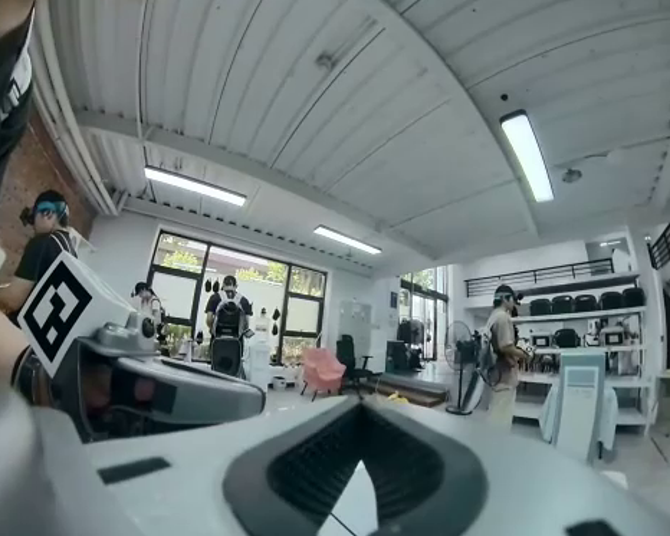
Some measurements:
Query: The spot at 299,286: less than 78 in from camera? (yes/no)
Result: No.
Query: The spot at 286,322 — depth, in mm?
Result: Roughly 4432 mm.
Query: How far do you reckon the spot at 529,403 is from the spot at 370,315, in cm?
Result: Roughly 359.8 cm.
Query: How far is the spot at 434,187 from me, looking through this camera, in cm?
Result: Roughly 236.7 cm.
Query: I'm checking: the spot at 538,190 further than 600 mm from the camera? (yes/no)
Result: Yes.
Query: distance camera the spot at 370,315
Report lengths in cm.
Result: Roughly 491.1 cm.
